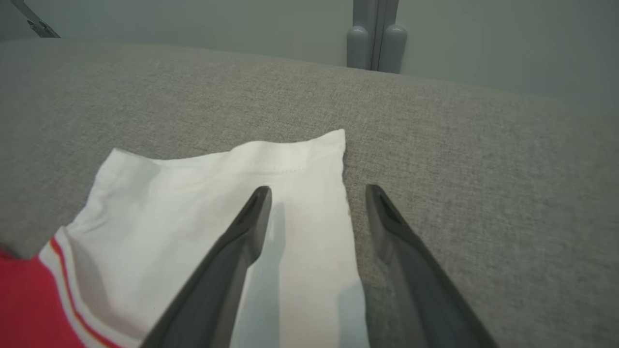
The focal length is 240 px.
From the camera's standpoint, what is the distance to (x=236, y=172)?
12.8cm

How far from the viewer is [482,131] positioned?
12.4cm

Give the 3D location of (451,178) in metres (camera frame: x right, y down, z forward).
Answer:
(0.066, 0.003, 0.111)

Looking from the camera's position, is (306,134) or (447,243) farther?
(306,134)

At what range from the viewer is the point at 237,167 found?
130 mm

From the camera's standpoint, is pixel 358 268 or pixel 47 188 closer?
pixel 358 268

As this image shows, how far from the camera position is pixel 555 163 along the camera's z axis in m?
0.111

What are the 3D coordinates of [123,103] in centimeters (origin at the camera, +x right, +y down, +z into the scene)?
(-13.5, -4.9, 16.8)

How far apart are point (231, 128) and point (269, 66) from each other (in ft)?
0.217

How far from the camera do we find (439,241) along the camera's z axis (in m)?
0.097

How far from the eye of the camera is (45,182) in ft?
0.438

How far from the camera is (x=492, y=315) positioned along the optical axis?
8.3 cm

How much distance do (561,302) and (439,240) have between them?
0.047 meters

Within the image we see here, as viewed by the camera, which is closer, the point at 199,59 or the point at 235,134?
the point at 235,134

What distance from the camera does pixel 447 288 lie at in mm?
60

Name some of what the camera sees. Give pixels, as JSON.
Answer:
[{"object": "grey post", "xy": [376, 43]}]

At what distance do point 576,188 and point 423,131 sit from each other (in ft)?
0.237

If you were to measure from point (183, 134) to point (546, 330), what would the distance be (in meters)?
0.192
